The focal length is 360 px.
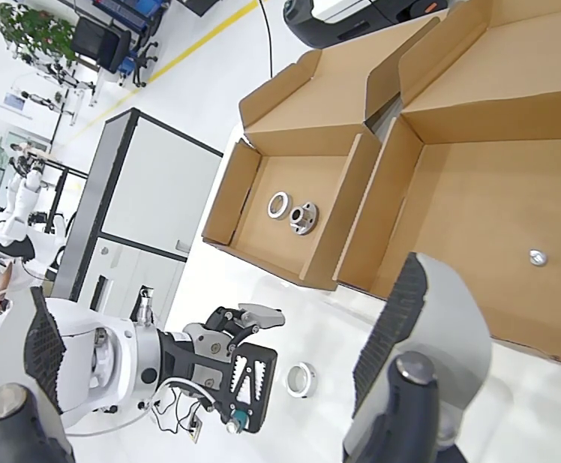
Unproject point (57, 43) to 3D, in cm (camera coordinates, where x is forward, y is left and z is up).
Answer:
(441.4, 284.6, 239.3)

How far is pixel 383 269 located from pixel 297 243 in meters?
0.18

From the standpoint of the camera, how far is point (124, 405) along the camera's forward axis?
301mm

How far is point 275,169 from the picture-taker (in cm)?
72.1

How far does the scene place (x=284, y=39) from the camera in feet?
7.58

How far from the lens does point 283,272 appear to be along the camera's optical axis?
1.812 ft

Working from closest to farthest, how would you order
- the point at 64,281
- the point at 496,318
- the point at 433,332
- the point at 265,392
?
the point at 433,332 → the point at 265,392 → the point at 496,318 → the point at 64,281

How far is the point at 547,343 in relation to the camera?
0.33m

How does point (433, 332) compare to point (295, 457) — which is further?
point (295, 457)

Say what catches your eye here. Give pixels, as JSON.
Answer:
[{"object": "ring", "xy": [278, 205]}]

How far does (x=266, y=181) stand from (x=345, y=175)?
0.885 ft

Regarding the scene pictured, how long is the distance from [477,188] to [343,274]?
175 mm

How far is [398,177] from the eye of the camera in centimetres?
47.5

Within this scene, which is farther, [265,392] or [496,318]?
[496,318]

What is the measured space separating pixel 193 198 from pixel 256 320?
0.82 m

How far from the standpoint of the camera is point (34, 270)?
1966 millimetres

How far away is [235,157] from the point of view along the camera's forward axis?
28.94 inches

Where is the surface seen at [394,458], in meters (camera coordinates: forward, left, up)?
(0.061, -0.020, -0.040)
